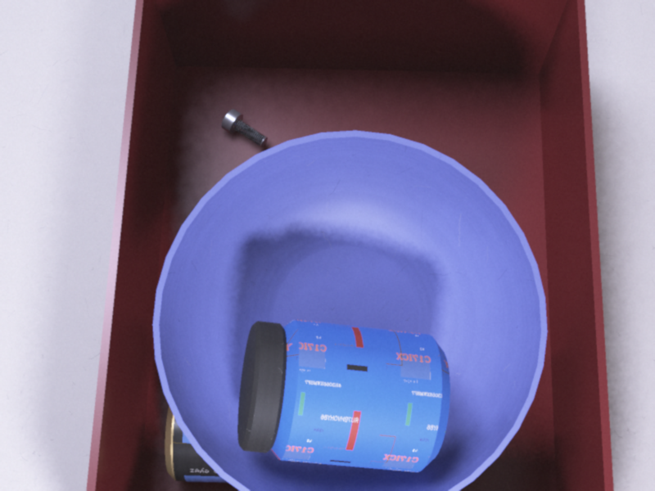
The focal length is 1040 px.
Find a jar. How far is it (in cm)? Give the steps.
Pixel: (343, 395)
Opposite edges: (241, 384), (448, 407)
Size in the image = √((448 - 241)² + (407 - 384)²) = 208 px
Real size ≈ 10.4 cm
Depth = focal length × real size / size in the image = 1040 × 10.4 / 208 = 52.0 cm
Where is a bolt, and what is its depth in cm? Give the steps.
Pixel: (242, 128)
Opposite edges: (225, 116), (264, 142)
Size in the image = √((264 - 225)² + (142 - 116)²) = 47 px
Real size ≈ 3.2 cm
Depth = focal length × real size / size in the image = 1040 × 3.2 / 47 = 70.8 cm
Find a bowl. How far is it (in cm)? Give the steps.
Pixel: (356, 267)
Opposite edges: (154, 310), (545, 310)
Size in the image = 545 - 154 = 391 px
Real size ≈ 19.4 cm
Depth = focal length × real size / size in the image = 1040 × 19.4 / 391 = 51.6 cm
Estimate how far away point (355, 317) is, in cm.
56.4
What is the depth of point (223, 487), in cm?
62.8
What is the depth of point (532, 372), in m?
0.520
